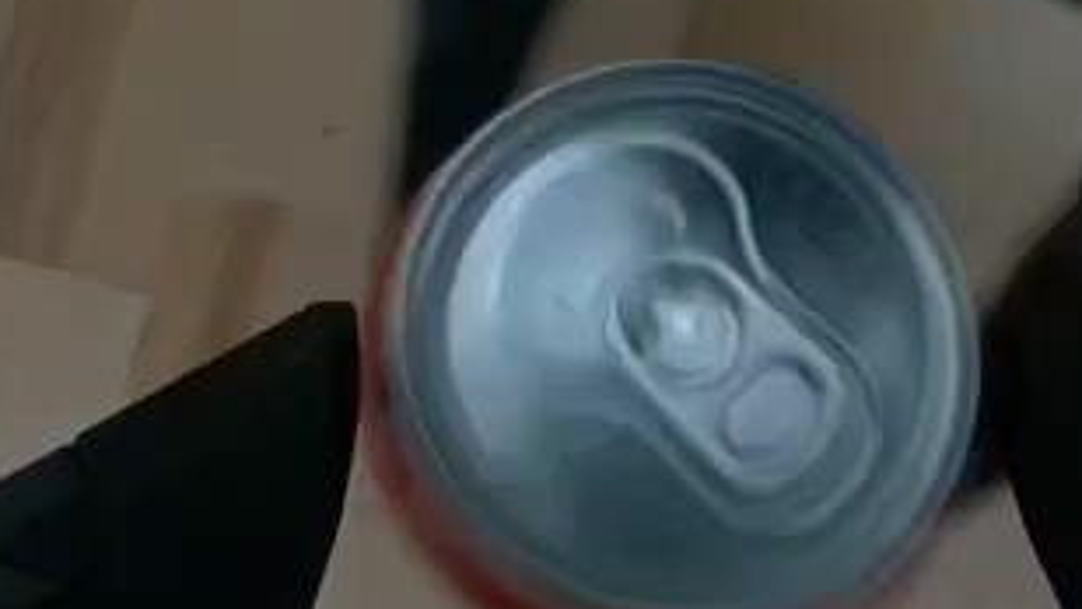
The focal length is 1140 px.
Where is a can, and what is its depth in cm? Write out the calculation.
Position in the image: (670, 348)
Edges: (369, 364), (975, 364)
Apparent span = 975 − 369 = 606 px
Actual span ≈ 4.9 cm
Distance from the camera = focal length × actual span / apparent span = 1140 × 4.9 / 606 = 9.2 cm
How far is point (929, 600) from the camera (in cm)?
22.3
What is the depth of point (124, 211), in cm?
23.5
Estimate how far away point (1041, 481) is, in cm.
9.7
